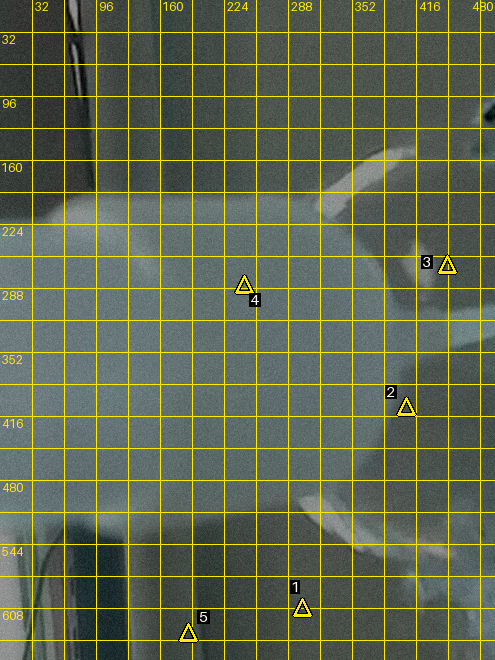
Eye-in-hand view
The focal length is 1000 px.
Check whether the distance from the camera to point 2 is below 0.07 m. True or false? False.
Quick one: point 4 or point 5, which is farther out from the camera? Point 5.
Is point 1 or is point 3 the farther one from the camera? Point 1.
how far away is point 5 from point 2 0.345 m.
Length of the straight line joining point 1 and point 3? 0.379 m.
